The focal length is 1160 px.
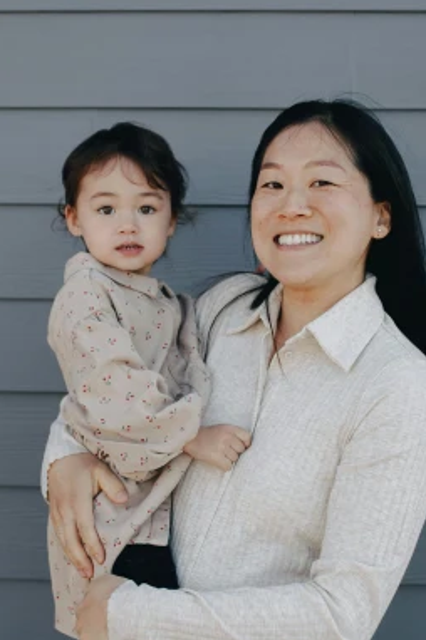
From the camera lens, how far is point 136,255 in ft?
6.50

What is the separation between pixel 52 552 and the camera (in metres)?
1.93

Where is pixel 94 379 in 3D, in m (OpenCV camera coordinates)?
(-0.18, 0.09, 1.79)

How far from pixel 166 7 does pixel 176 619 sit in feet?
4.14

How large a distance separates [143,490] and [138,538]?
0.28ft

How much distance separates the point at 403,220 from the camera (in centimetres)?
182

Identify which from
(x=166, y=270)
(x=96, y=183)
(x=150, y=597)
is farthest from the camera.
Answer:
(x=166, y=270)

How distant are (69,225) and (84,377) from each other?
0.36 meters

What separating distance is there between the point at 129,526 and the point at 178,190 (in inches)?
24.4

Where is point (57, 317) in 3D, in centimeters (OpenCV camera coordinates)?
(-25, 0, 189)

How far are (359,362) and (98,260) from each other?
1.71 ft

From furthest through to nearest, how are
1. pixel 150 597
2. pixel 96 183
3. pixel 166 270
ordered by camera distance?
1. pixel 166 270
2. pixel 96 183
3. pixel 150 597

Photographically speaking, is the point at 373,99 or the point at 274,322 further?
the point at 373,99

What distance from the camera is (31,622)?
2408 millimetres

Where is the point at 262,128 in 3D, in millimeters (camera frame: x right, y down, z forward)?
(99, -385, 2307)

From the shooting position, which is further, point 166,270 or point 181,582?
point 166,270

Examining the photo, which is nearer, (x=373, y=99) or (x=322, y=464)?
(x=322, y=464)

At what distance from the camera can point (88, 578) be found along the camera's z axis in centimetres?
179

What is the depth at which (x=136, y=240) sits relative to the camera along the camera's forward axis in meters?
1.97

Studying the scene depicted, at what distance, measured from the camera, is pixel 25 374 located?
93.5 inches

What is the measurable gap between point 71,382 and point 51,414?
1.77 feet

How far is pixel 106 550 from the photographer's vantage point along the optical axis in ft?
5.73

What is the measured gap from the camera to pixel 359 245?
5.82 feet
